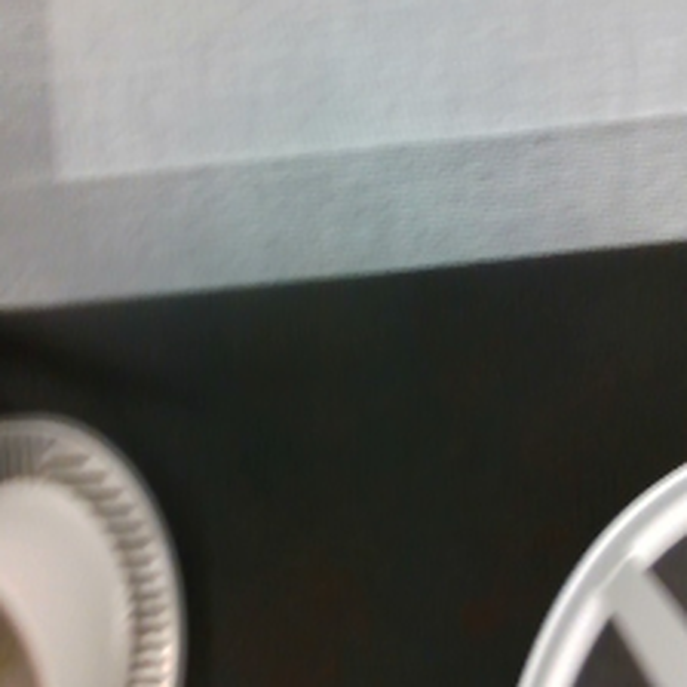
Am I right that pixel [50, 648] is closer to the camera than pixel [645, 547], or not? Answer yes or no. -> Yes.
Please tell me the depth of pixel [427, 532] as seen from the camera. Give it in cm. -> About 39.7 cm.
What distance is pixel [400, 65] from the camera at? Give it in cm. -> About 38.6 cm.
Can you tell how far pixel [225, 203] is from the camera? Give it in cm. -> About 39.1 cm.
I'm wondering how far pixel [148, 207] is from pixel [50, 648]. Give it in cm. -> About 15.8 cm.
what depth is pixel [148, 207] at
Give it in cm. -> About 39.2 cm.
